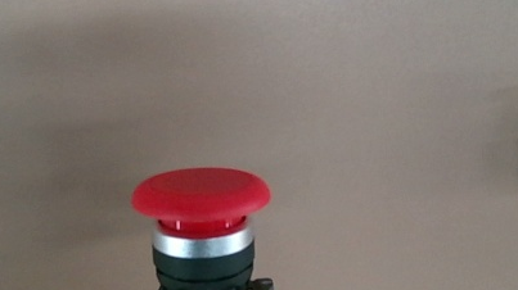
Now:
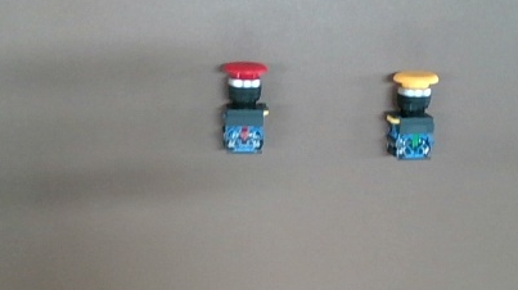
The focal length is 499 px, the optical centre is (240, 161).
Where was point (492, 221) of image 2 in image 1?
out of view
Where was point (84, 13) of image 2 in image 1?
[112, 27]
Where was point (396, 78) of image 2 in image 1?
out of view
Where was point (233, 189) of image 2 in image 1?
[323, 246]
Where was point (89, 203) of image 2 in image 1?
[135, 275]
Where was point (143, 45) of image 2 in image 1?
[196, 65]
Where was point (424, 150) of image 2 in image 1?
out of view
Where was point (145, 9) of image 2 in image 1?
[197, 15]
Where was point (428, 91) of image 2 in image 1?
out of view
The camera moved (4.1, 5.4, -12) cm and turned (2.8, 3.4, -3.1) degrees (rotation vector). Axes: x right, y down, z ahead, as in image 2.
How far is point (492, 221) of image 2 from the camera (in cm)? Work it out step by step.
In image 1: out of view, so can't triangulate
Depth ≈ 50.4 cm
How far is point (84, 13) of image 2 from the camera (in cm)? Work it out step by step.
In image 1: (112, 27)
Lens distortion: small
Corrected for the turn = (112, 27) rotated by (-2.8, -3.4, 3.1) degrees = (89, 43)
Parallax in y = 43 − 13 = 30 px
Pixels from centre = 43 − 161 = -118 px
Depth = (focal length × move down − pixels from centre × move ahead) / parallax = (499 × 5.4 − (-118) × (-12)) / 30 = (2694.6 − 1416) / 30 = 1278.6 / 30 = 42.6 cm
